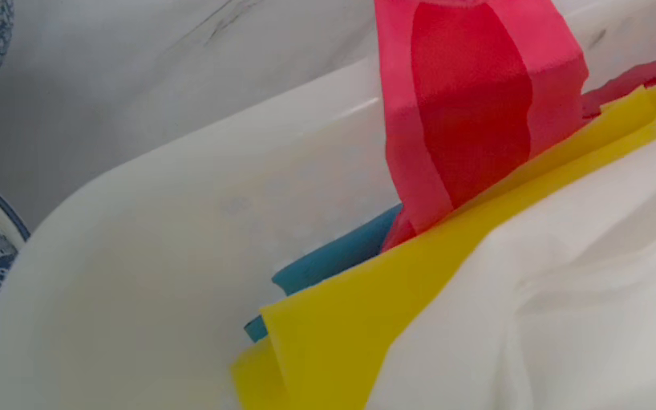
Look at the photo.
Query: Could you check if point [257, 34] is closer to the camera than 20 inches? (Y/N)
Result: Y
Query: Give me the range from the camera to point [332, 128].
Result: about 5.8 inches
Query: Where along the depth axis is point [208, 47], counting from the camera?
Result: about 10.4 inches
Query: What distance is point [197, 46] from the camera at?
Result: about 10.4 inches
Query: Say the depth of point [448, 136].
Result: about 5.8 inches
Query: Compute the depth of point [6, 394] in camera coordinates.
Result: about 5.5 inches
